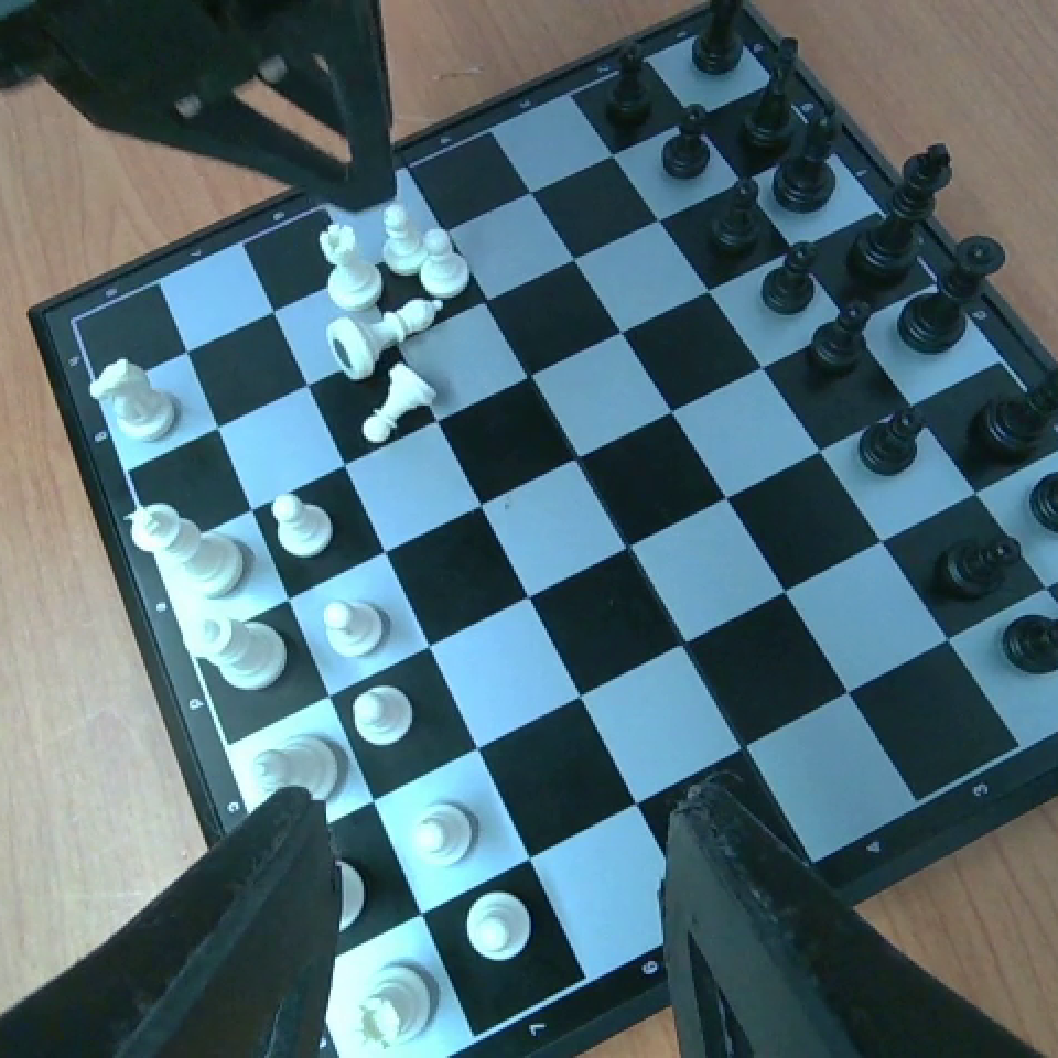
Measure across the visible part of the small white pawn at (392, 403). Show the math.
Physical span ≈ 2.5 cm
Opposite edges: (363, 433), (419, 377)
Span in pixels = √((419 - 363)² + (433 - 377)²) = 79 px
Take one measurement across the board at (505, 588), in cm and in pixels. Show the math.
Physical span ≈ 28.1 cm
Opposite edges: (172, 740), (1039, 346)
Span in pixels = √((1039 - 172)² + (740 - 346)²) = 952 px
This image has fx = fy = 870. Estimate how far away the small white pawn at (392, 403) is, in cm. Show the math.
Depth = focal length × physical span / span in pixels = 870 × 2.5 / 79 = 27.5 cm
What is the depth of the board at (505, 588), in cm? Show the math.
Depth = focal length × physical span / span in pixels = 870 × 28.1 / 952 = 25.7 cm
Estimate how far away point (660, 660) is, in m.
0.239
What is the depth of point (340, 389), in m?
0.276
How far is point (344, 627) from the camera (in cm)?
23.1
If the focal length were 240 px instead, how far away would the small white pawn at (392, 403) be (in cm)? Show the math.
Depth = focal length × physical span / span in pixels = 240 × 2.5 / 79 = 7.6 cm
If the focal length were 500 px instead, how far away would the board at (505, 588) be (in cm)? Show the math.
Depth = focal length × physical span / span in pixels = 500 × 28.1 / 952 = 14.8 cm
